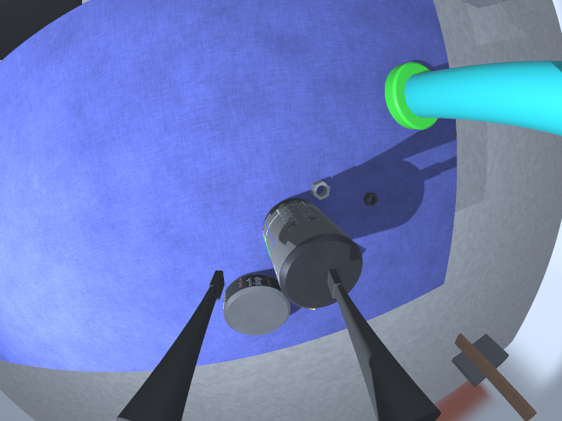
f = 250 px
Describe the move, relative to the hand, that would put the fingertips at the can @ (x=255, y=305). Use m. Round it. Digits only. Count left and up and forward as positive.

[+0.02, -0.09, +0.09]

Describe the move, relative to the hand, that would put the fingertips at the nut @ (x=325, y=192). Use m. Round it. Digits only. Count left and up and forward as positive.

[-0.06, +0.04, +0.12]

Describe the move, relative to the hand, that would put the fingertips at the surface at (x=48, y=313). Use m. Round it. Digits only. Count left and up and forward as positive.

[+0.39, -0.15, +0.06]

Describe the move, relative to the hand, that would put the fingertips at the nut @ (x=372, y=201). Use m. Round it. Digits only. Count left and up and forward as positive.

[-0.13, +0.02, +0.14]

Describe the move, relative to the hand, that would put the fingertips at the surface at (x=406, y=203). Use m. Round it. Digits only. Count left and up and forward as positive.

[-0.19, +0.02, +0.15]

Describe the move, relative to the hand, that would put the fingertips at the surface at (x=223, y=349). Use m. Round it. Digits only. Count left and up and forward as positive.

[+0.08, -0.21, +0.12]

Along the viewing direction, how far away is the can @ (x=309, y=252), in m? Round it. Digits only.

0.18

